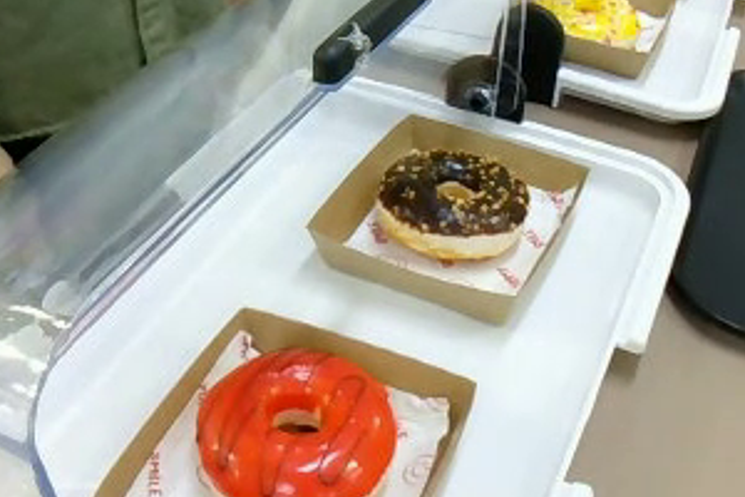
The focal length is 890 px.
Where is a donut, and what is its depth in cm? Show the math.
Location: (294, 428)
Opposite edges: (197, 438), (396, 438)
Apparent span = 396 - 197 = 199 px
Actual span ~ 9.2 cm
Depth = focal length * actual span / apparent span = 890 * 9.2 / 199 = 41.1 cm
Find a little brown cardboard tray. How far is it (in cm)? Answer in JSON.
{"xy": [542, 170], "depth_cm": 58.8}
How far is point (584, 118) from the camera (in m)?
0.68
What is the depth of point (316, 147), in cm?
61.7
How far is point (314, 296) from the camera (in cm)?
51.0
